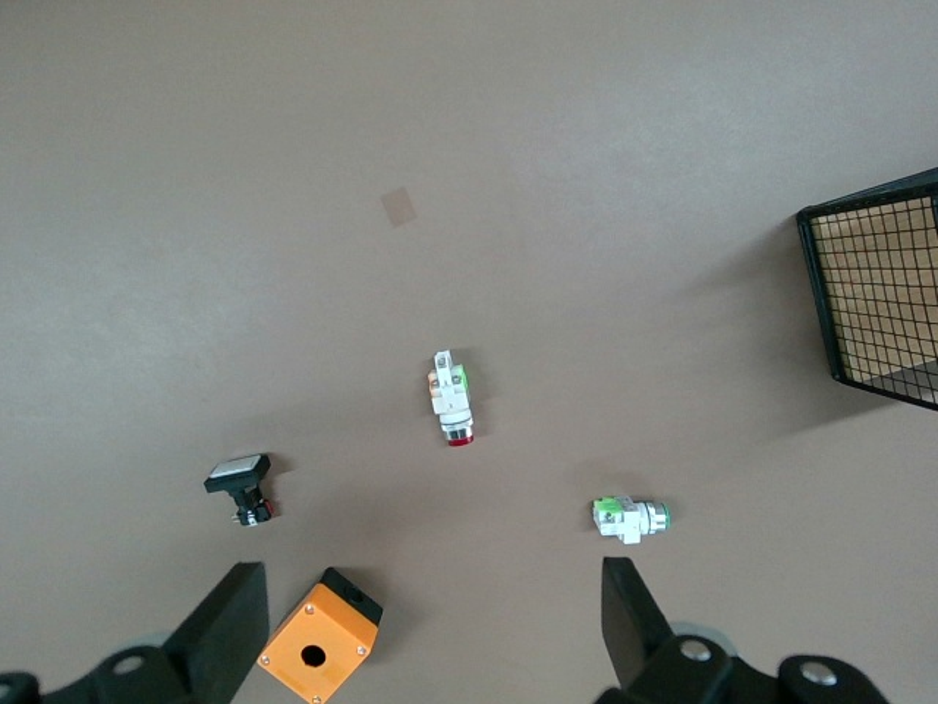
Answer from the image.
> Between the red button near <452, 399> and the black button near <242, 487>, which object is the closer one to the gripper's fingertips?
the red button
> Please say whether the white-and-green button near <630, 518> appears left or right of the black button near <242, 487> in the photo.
right
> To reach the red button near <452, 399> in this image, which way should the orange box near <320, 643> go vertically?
up
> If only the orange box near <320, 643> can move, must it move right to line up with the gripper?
yes
